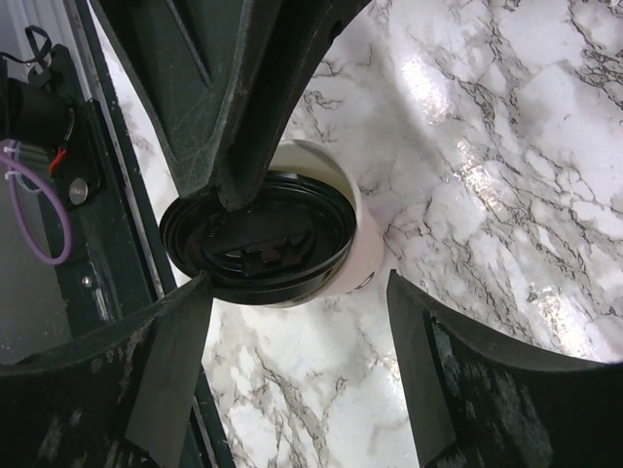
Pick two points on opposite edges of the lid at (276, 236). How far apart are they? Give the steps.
Real span ≈ 8.9 cm
Edges: (177, 267), (354, 213)
Span in pixels = √((354 - 177)² + (267 - 213)²) = 185 px
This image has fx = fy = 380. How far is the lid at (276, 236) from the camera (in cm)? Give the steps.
Depth = focal length · real span / span in pixels = 380 · 8.9 / 185 = 18.3 cm
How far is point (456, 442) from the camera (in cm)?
8.1
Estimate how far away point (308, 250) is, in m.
0.185
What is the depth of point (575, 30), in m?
0.246
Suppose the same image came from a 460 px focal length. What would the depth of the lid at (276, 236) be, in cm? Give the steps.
Depth = focal length · real span / span in pixels = 460 · 8.9 / 185 = 22.1 cm
